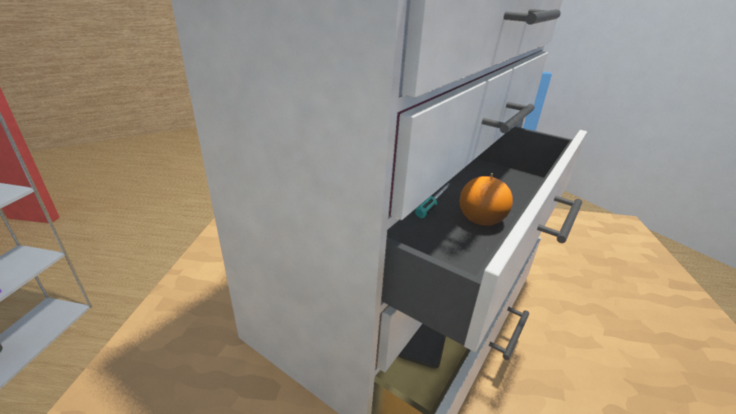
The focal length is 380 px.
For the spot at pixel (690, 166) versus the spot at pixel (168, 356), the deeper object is the spot at pixel (690, 166).
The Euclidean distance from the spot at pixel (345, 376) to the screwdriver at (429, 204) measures 27.2cm.
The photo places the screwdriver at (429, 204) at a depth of 57.4cm.
